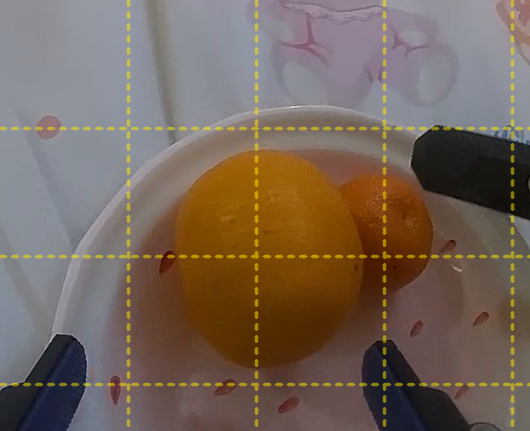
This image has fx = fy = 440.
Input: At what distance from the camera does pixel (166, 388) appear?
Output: 13.8 centimetres
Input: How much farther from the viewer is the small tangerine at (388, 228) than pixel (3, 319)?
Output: 2.5 centimetres
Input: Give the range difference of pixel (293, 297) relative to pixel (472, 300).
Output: -6.8 centimetres
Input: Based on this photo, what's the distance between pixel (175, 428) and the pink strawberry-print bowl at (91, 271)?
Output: 6.1 centimetres
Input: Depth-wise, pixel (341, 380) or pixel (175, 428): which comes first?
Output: pixel (175, 428)
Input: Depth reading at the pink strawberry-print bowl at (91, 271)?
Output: 12.8 centimetres
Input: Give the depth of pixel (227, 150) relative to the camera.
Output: 15.3 centimetres
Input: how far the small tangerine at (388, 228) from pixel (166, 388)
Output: 9.4 centimetres
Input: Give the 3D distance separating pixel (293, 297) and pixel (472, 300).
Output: 11.0 centimetres
